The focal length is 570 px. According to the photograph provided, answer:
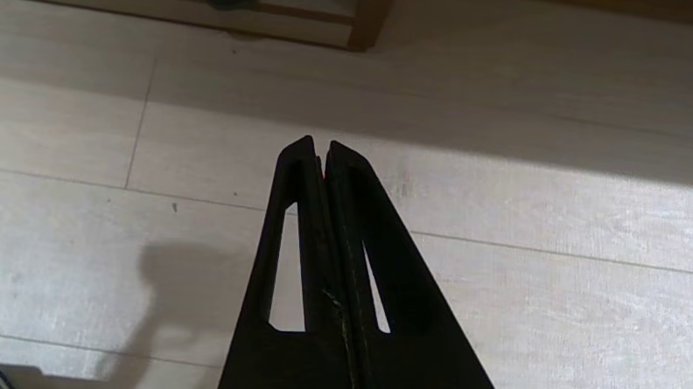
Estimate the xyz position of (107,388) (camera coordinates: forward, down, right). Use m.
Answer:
(0.621, 0.222, -0.274)

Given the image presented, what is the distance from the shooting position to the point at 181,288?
2.195ft

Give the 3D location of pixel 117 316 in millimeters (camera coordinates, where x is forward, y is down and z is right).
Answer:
(646, 145, -273)

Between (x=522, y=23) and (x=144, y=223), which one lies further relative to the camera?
(x=522, y=23)

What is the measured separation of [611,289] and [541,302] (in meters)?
0.098

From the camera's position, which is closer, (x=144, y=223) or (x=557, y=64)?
(x=144, y=223)

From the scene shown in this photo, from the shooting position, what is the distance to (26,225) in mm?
652

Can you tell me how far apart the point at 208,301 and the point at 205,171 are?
0.165 meters

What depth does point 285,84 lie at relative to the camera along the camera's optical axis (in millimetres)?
771

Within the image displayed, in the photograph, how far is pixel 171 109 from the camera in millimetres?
730

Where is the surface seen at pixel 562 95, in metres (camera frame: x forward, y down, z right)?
(0.848, -0.144, 0.305)

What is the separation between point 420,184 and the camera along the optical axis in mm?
767

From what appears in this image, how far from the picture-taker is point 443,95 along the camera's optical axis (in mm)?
812

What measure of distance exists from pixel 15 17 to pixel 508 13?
28.10 inches

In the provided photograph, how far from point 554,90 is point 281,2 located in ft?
1.359

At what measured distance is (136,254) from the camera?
0.669 metres

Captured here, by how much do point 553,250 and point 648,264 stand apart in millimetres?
132

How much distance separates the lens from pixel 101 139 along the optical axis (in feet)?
2.296

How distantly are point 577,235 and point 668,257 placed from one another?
5.05 inches

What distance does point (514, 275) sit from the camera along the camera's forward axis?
75.6 centimetres
